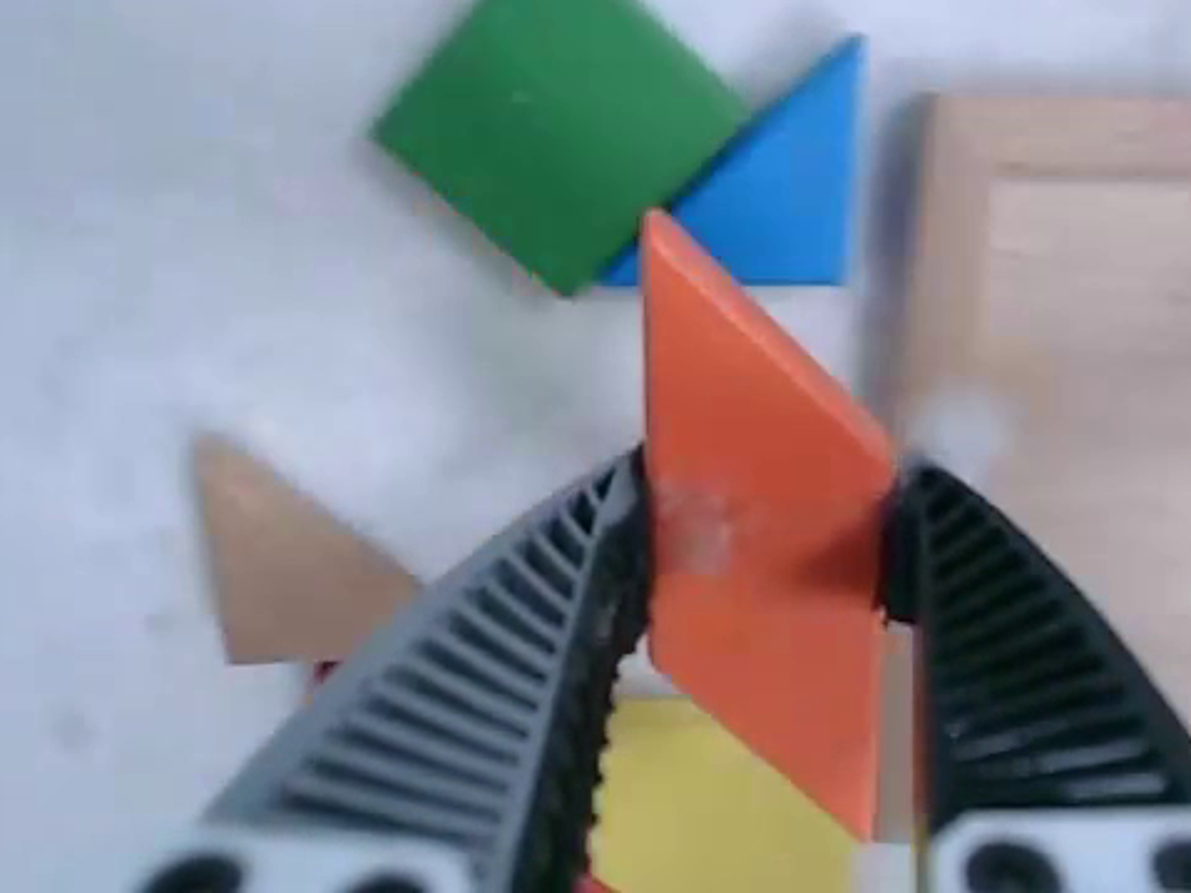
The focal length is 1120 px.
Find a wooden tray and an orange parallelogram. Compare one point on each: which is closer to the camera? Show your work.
Wooden tray: pixel (943, 279), depth ≈ 16.3 cm
Orange parallelogram: pixel (732, 366), depth ≈ 11.3 cm
Compare the depths: 11.3 < 16.3
Closer: orange parallelogram
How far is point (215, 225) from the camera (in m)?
0.16
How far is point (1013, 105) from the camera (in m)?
0.15
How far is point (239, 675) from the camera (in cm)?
17.4
